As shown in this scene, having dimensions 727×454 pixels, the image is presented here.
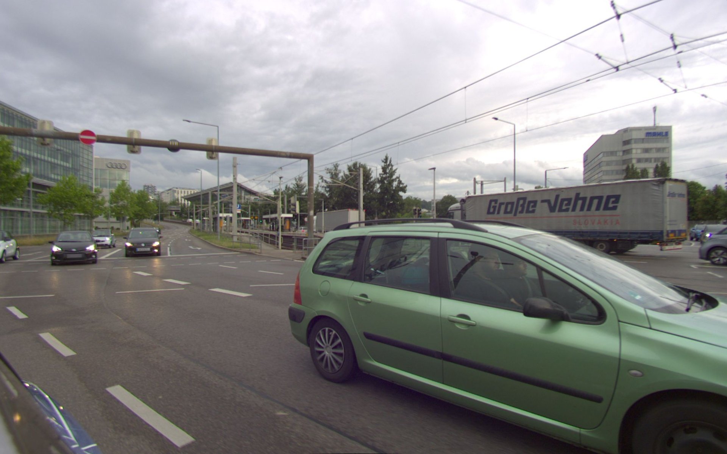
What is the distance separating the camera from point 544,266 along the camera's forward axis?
3.60 metres

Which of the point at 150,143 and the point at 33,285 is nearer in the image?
the point at 33,285

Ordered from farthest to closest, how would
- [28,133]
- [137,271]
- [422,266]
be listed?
[28,133] → [137,271] → [422,266]

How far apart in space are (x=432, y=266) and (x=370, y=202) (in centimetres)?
6779

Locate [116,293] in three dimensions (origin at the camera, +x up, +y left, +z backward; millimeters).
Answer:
(-1558, 5728, -8955)

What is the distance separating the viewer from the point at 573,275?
3509 millimetres

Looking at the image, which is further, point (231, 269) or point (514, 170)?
point (514, 170)

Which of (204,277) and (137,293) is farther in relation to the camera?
(204,277)

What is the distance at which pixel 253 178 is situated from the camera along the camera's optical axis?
33313 millimetres

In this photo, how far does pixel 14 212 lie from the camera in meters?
60.9

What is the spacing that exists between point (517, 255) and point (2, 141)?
139ft

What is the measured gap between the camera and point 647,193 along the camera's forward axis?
19793 millimetres

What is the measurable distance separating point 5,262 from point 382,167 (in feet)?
152

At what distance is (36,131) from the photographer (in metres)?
14.8

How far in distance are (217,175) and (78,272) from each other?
25.0 meters

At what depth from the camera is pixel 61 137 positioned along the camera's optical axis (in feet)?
49.8

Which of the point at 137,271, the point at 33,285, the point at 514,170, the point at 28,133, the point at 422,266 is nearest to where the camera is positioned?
the point at 422,266

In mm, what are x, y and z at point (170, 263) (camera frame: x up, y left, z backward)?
(-1648, 8525, -17172)

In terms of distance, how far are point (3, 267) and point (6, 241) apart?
472 centimetres

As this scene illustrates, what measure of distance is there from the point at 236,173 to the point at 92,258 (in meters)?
16.0

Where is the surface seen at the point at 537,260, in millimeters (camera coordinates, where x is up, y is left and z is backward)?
(-319, -1695, -3556)

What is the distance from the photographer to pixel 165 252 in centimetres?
2455

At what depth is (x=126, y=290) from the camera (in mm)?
9320
